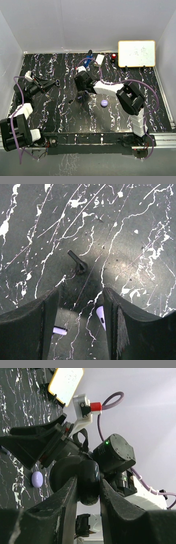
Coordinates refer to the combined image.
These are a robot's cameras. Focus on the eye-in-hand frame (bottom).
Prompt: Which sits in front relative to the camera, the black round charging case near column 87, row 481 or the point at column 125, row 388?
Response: black round charging case near column 87, row 481

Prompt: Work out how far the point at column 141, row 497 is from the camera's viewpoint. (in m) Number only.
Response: 0.387

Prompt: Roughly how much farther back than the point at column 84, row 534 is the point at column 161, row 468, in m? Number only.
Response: 0.243

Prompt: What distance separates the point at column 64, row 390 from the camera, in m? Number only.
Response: 0.736

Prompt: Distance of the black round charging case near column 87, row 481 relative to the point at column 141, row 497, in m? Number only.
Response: 0.295

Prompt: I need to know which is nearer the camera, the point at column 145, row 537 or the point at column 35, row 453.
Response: point at column 145, row 537

